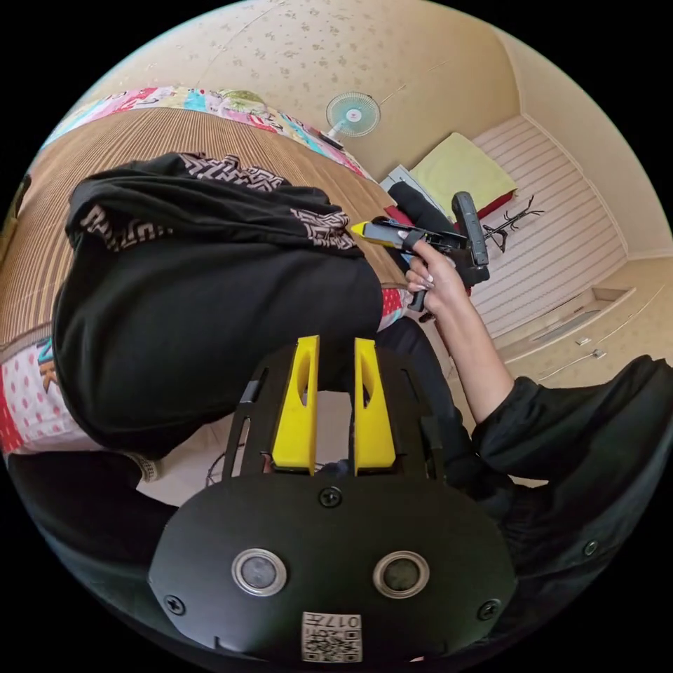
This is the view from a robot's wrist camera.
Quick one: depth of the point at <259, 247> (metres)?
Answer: 0.265 metres
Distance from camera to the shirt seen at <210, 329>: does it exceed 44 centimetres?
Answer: no
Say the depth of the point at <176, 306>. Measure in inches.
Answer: 6.9 inches
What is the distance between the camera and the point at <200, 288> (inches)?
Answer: 7.9 inches
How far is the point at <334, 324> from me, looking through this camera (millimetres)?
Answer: 374 millimetres
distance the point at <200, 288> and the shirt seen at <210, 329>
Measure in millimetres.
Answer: 52 millimetres
